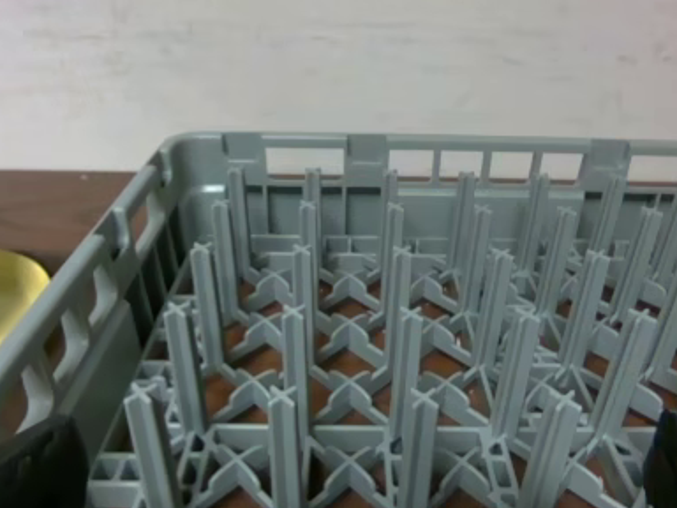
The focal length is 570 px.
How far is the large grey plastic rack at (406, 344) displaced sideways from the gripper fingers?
0.9 in right
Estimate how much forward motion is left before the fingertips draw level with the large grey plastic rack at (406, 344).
6.1 in
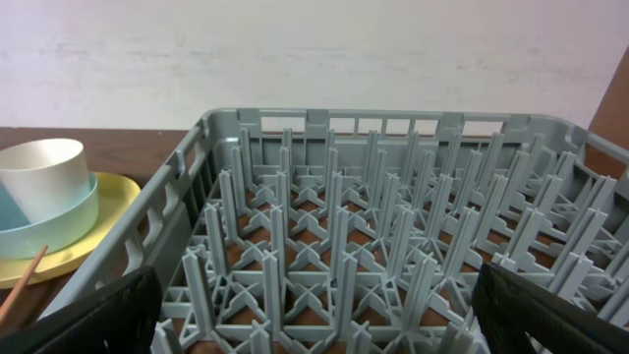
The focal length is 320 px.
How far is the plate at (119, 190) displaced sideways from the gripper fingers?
10.1 in left
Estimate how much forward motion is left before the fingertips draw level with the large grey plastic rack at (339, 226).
6.1 in
